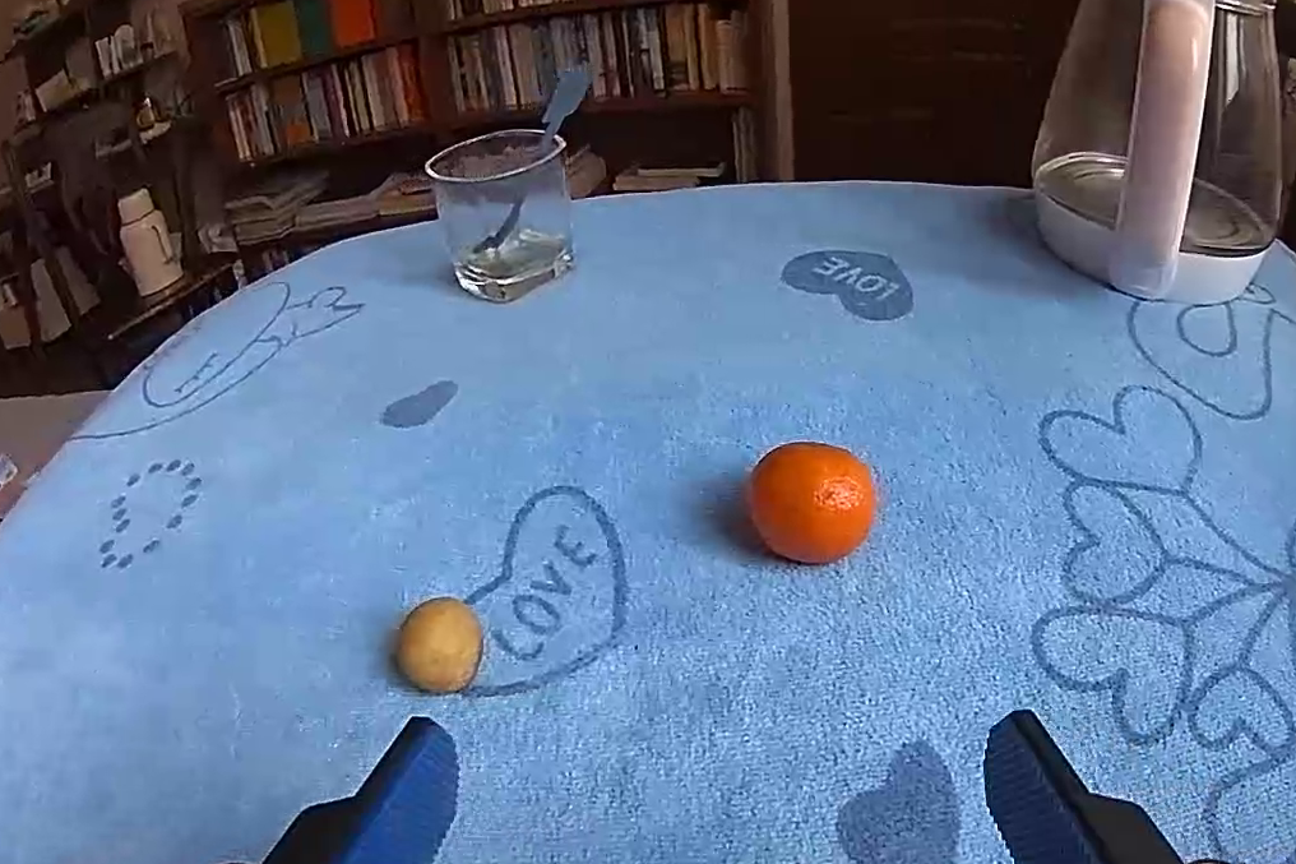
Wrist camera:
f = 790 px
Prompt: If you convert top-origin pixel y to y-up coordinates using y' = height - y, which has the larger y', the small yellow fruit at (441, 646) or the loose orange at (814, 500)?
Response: the loose orange

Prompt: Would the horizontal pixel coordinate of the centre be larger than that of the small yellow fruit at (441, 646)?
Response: yes

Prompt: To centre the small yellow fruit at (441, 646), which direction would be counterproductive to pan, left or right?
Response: right

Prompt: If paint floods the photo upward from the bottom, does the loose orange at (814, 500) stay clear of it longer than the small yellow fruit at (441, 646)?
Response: yes

